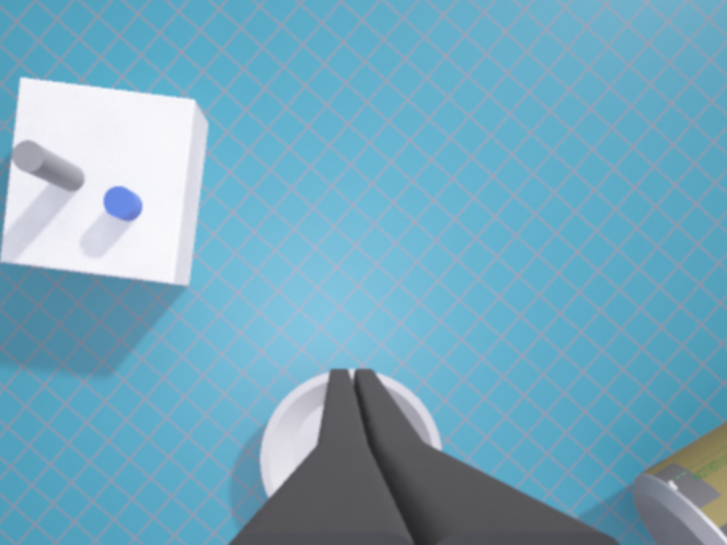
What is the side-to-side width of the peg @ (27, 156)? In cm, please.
1 cm
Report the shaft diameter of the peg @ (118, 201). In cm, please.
1 cm
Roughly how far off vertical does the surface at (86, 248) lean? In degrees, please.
90°
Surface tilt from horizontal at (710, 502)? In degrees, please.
54°
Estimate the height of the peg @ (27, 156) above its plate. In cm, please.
3 cm
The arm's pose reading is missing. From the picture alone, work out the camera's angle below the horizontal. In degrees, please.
84°
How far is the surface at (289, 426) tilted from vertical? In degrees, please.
48°
